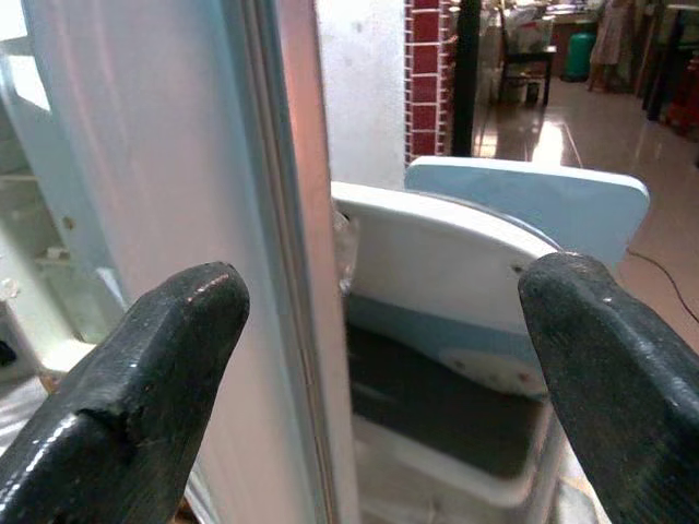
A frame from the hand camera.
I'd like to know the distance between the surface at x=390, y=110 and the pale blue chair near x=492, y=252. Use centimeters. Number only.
60.9

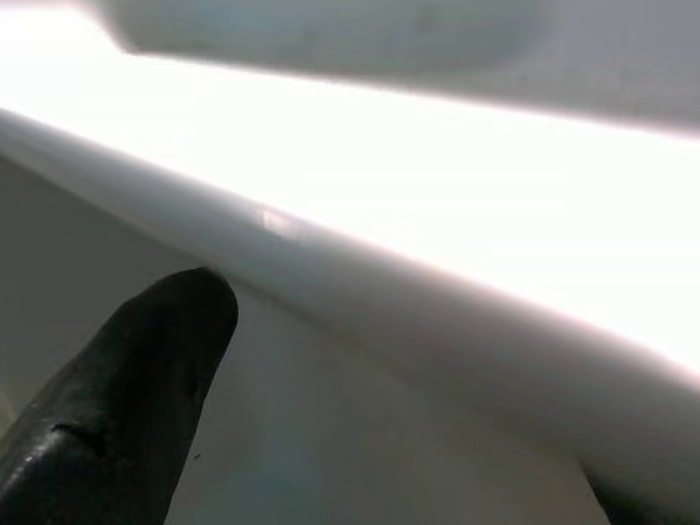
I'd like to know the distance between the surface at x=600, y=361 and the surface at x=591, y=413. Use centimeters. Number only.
2.2

